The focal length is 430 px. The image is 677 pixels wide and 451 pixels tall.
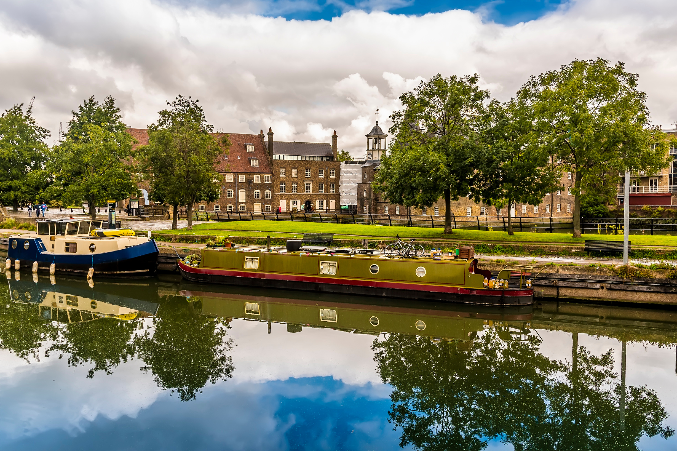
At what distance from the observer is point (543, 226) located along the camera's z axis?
3269 centimetres

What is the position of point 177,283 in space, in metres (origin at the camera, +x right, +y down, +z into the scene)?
(-8.74, 3.14, 23.41)

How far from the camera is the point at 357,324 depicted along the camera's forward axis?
1614cm

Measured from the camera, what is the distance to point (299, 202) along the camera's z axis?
2469 inches

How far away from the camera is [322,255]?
20344 mm

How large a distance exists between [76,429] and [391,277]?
13164 millimetres

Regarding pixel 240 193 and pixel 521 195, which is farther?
pixel 240 193

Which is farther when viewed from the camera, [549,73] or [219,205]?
[219,205]

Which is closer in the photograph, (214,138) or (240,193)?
(214,138)

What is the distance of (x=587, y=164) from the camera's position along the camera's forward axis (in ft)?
73.6

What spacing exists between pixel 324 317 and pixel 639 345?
34.8 feet

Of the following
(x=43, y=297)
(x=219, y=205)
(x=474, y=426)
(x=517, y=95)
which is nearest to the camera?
(x=474, y=426)

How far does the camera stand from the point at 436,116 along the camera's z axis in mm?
25344

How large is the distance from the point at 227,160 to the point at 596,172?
4765 cm

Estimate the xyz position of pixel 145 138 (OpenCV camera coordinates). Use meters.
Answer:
(-25.46, -11.44, 57.00)

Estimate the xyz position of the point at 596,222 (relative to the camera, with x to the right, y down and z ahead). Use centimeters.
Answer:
(2044, -26, 3425)

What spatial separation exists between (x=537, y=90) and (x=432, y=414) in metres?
20.3

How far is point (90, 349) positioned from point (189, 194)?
1924 centimetres

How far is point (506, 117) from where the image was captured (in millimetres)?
24688

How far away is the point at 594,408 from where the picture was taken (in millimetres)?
9773

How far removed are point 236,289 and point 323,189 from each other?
4325 centimetres

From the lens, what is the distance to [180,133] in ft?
104

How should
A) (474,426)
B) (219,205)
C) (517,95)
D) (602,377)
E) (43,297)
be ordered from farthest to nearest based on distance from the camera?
(219,205) > (517,95) > (43,297) > (602,377) > (474,426)
